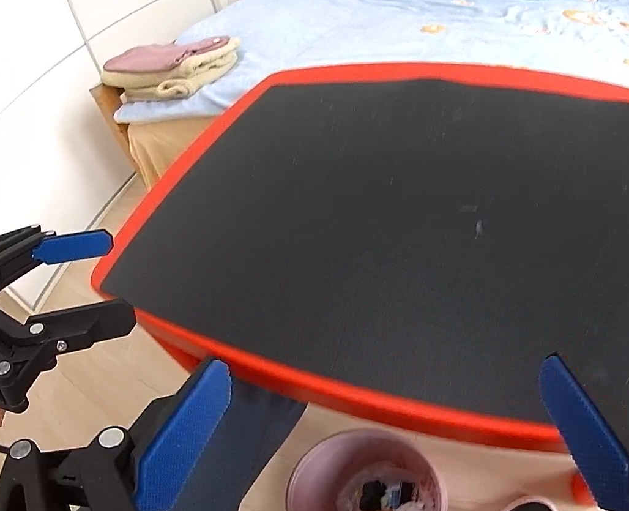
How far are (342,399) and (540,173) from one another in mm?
279

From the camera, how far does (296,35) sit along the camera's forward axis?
39.12 inches

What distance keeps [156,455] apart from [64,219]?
1.62 m

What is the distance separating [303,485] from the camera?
1.505 ft

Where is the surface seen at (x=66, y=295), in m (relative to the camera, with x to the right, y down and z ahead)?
(-0.959, 0.148, 1.208)

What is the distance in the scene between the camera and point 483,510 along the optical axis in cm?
48.8

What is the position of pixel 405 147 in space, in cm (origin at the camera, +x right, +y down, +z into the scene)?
(9.8, -12.0, 39.4)

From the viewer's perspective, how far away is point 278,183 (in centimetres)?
41.2

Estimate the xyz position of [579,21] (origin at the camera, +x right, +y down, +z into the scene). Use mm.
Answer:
(740, -703, 740)

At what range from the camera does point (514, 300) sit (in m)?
0.24

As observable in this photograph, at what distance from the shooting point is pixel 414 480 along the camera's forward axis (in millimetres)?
544

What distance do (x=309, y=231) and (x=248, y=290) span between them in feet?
0.26

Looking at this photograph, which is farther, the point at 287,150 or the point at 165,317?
the point at 287,150

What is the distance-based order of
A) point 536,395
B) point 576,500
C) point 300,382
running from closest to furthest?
point 536,395
point 300,382
point 576,500

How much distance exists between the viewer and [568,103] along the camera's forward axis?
38.0cm

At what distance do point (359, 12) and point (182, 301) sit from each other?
1151 mm

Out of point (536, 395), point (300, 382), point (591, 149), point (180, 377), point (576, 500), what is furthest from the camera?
point (180, 377)

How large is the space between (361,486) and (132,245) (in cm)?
52.7

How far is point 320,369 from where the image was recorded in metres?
0.26

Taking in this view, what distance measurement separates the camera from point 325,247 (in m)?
0.33

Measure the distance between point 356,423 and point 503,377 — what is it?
0.52 meters

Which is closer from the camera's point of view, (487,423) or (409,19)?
(487,423)

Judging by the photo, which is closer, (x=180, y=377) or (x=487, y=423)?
(x=487, y=423)
